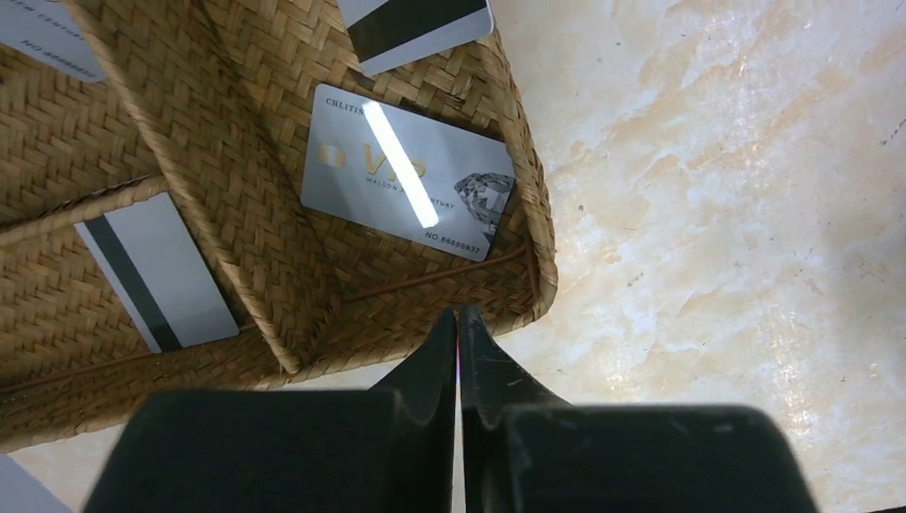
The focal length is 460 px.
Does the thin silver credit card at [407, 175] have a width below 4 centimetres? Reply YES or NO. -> NO
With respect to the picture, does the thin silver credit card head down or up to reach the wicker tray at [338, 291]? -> down
